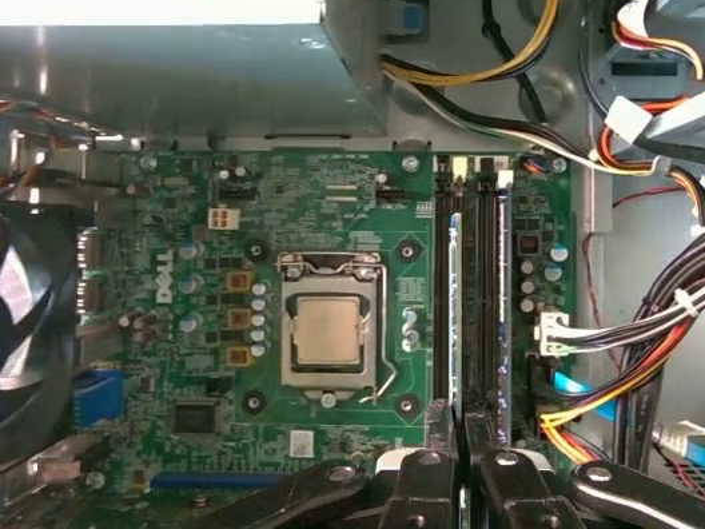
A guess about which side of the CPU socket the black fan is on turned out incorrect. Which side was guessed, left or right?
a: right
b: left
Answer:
a: right
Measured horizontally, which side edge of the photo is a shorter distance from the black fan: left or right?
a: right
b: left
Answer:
b: left
